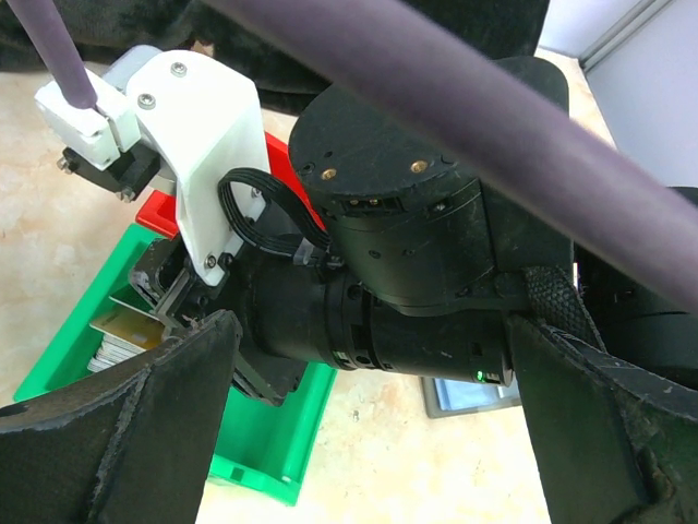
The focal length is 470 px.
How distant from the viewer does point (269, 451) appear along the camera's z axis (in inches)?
13.66

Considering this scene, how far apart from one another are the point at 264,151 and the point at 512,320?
113 millimetres

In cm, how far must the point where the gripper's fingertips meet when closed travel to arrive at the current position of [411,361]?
3.1

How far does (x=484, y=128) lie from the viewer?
0.202ft

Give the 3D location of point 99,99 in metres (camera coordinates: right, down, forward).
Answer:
(-0.075, -0.049, 0.145)

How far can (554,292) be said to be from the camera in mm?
123

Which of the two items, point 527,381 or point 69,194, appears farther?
point 69,194

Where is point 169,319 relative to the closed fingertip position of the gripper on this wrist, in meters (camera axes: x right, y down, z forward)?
(-0.073, 0.002, 0.026)

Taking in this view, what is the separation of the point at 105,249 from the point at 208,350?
11.32 inches

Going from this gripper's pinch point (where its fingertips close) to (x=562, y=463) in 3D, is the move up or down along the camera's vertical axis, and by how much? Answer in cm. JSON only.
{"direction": "down", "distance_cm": 2.7}

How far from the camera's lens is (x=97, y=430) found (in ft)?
0.250

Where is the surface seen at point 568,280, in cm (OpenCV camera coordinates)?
(5.9, 0.5, 12.3)

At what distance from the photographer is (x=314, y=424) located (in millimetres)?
346

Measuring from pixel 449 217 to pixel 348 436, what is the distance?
1.070 ft

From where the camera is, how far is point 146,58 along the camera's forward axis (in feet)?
0.531

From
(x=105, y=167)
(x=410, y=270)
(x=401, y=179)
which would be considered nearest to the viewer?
(x=401, y=179)

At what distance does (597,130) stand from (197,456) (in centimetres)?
85.1

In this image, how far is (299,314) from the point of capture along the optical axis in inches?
7.37

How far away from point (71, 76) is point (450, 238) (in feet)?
0.366

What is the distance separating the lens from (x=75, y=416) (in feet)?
0.239

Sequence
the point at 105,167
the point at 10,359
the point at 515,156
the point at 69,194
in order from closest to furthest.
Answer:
1. the point at 515,156
2. the point at 105,167
3. the point at 10,359
4. the point at 69,194

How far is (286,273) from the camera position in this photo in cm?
19.3

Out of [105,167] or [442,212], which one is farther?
[105,167]

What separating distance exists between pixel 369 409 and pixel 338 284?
0.258 m

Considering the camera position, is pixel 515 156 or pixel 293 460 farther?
pixel 293 460

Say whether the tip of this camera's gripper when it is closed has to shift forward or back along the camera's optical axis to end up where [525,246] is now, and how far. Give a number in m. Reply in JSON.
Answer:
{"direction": "back", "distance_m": 0.028}

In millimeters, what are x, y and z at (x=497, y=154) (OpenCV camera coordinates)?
(20, -15, 63)
